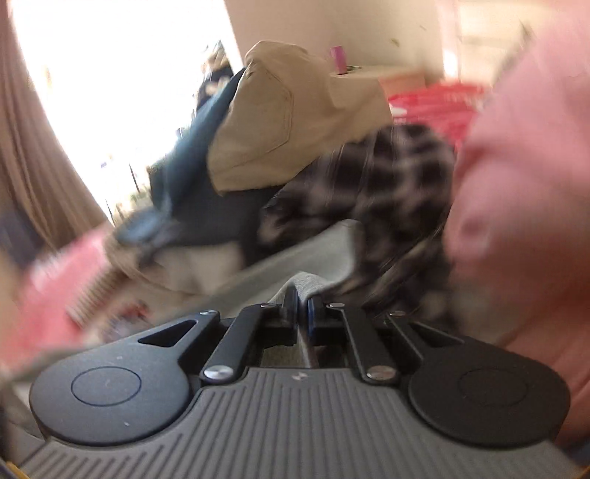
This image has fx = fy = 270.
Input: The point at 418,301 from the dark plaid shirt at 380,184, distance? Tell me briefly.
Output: Estimated: 115 mm.
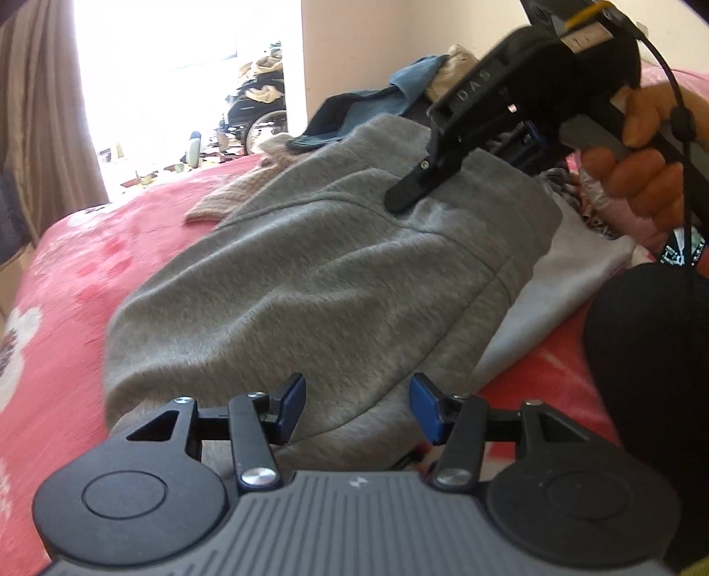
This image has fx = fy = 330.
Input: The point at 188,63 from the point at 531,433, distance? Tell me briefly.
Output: Estimated: 3492 mm.
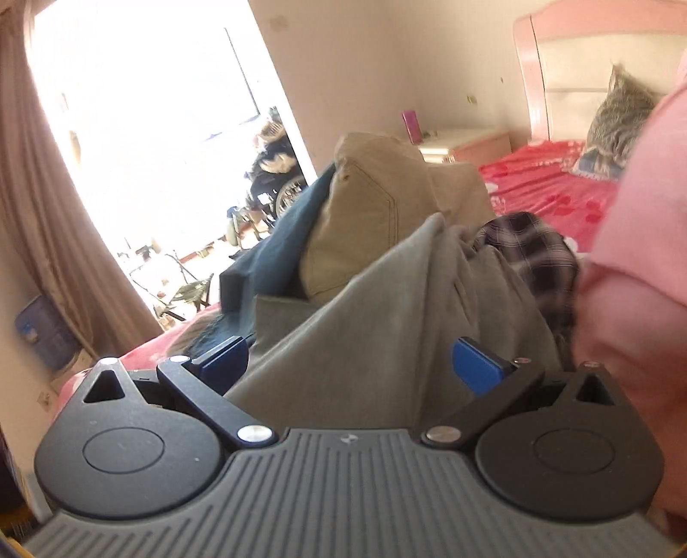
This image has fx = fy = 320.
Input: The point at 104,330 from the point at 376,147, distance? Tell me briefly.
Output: Estimated: 1735 mm.
